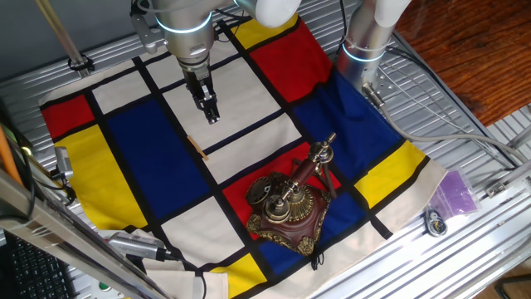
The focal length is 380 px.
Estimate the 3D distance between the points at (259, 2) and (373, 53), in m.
0.540
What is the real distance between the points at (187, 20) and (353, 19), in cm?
52.6
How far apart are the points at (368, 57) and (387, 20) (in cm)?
13.8
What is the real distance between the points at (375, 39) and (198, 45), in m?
0.514
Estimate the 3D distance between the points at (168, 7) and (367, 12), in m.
0.534
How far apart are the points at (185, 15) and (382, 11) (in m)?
0.501
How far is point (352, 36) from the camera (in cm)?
103.7
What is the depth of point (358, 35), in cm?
101.6
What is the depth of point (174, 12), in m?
0.638
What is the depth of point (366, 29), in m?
0.987
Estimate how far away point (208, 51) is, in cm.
75.3
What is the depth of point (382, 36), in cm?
100.2
